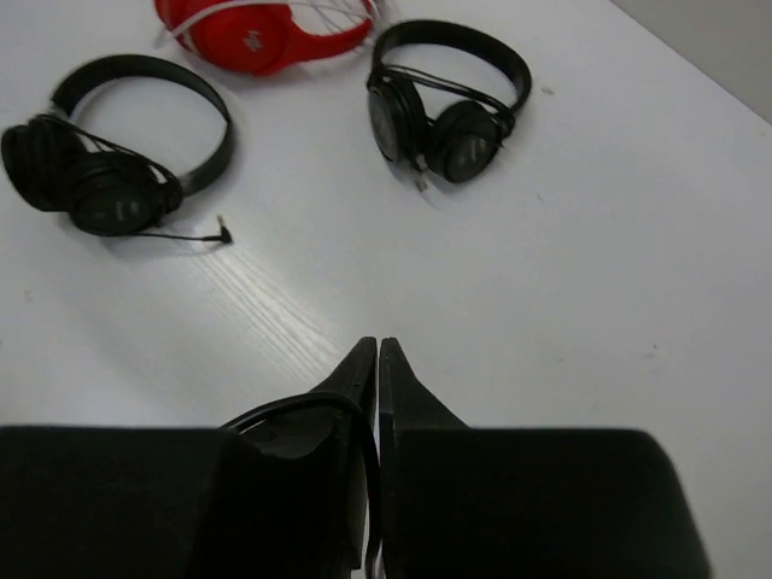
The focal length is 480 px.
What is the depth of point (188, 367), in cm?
37.2
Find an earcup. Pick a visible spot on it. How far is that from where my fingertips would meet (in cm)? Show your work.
Where the fingertips would meet: pixel (377, 347), depth ~ 14.9 cm
Earcup: pixel (465, 138), depth ~ 38.8 cm
Ahead = object depth - fingertip depth = 38.8 - 14.9 = 23.9 cm
Right of the fingertips ~ 6.2 cm
Down from the fingertips ~ -14.1 cm
Straight-line distance = sqrt(ahead**2 + right**2 + down**2) = sqrt(23.9**2 + 6.2**2 + (-14.1)**2) = 28.4 cm
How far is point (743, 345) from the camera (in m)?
0.423
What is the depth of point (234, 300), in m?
0.389
